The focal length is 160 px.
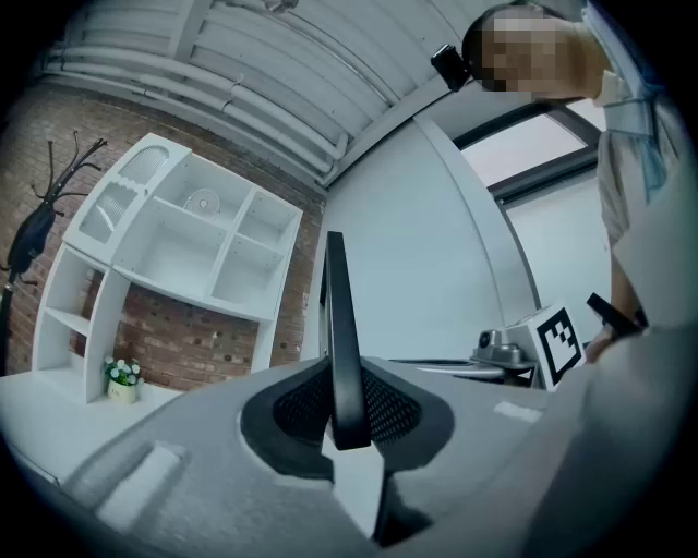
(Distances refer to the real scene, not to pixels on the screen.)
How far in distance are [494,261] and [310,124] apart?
1.751m

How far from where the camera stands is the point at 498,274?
1.293 ft

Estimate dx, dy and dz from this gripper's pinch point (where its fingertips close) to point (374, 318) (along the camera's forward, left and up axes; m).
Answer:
(0.592, -0.110, -0.132)

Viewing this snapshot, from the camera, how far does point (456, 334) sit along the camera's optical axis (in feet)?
1.460

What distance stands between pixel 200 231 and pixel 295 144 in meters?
0.962

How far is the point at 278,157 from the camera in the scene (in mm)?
1215

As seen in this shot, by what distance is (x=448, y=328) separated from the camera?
1.538 ft

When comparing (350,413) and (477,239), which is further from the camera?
(477,239)

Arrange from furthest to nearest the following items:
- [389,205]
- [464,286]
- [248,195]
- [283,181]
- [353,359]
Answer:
[283,181], [389,205], [248,195], [464,286], [353,359]

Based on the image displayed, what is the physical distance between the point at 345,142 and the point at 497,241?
1457 millimetres

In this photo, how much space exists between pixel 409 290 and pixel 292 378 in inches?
24.24

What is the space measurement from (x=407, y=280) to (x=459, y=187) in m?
0.455

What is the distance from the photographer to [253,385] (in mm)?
63

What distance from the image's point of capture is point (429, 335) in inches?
20.06

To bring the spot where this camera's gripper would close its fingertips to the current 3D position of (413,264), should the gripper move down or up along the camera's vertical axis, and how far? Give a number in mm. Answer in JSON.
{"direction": "up", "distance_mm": 104}

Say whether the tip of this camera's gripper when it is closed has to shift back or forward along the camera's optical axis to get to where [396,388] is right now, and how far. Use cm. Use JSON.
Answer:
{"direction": "back", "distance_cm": 4.3}

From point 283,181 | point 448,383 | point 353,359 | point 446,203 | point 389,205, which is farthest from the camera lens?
point 283,181

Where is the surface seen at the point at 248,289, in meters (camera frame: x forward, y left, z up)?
(0.833, 0.553, -0.072)

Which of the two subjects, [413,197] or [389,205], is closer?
[413,197]

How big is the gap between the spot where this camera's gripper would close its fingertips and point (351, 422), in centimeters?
4.6

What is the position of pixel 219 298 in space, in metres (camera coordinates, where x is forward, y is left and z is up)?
(0.720, 0.658, -0.112)

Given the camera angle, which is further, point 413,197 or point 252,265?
point 252,265

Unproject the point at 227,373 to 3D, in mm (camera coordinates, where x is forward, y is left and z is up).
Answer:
(681, 635, -513)

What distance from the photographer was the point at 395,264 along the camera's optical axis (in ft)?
2.362

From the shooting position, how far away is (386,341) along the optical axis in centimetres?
62.0

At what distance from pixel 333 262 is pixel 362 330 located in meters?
0.653

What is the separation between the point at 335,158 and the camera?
45.30 inches
